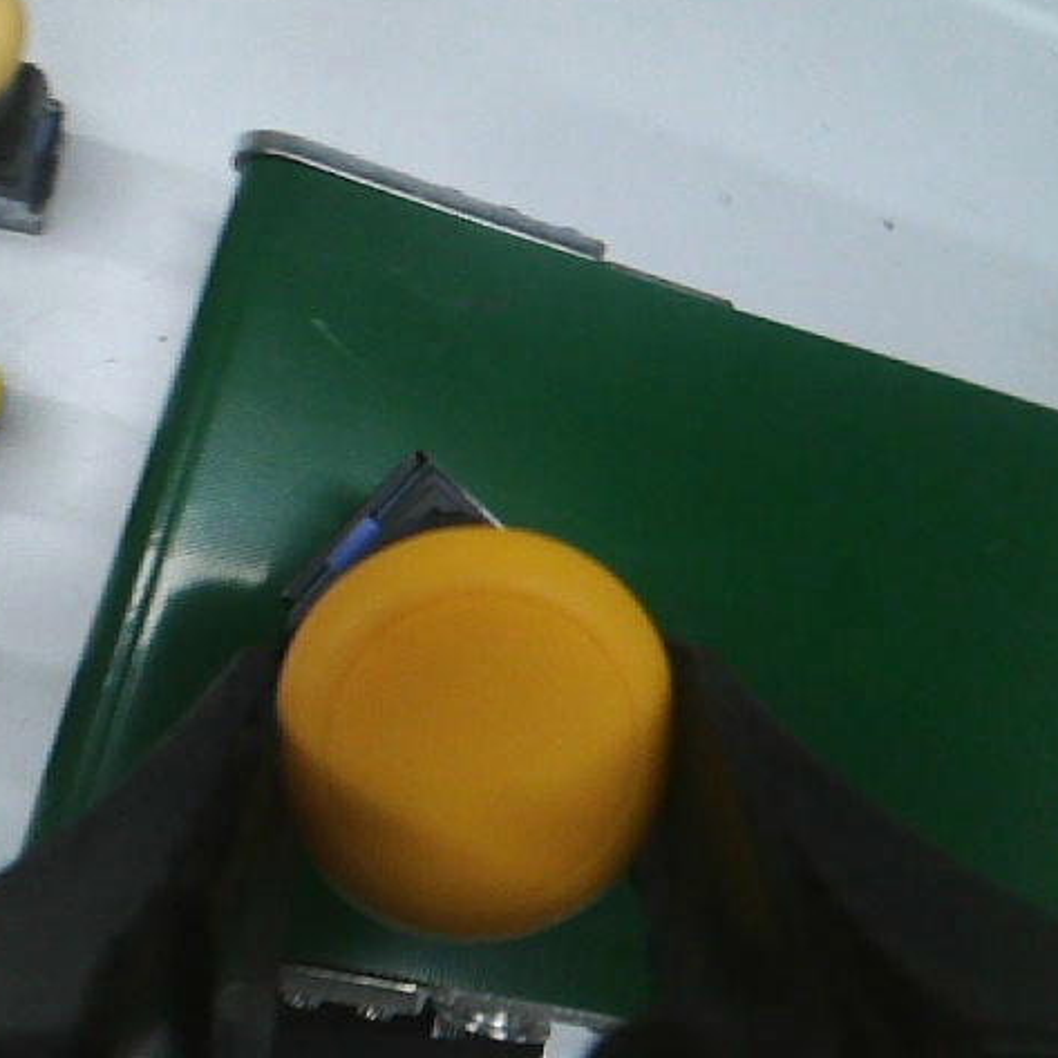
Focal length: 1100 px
[request] Looking at the picture, what's the actual width of the yellow button near (475,690)?
[reply] Around 3.5 cm, I'd say.
[request] what depth is the yellow button near (475,690) at
[reply] Around 10.4 cm.
